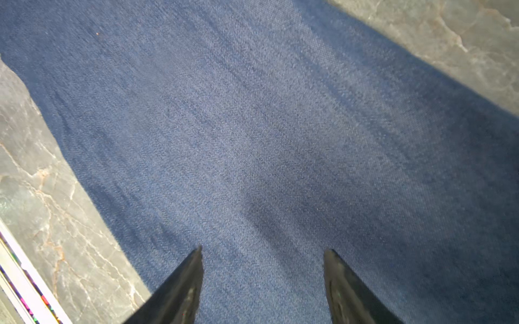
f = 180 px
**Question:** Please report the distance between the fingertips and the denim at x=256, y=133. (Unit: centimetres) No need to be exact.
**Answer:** About 7 cm.

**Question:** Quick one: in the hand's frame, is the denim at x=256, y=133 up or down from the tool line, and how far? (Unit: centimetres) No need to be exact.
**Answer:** Up 5 cm.

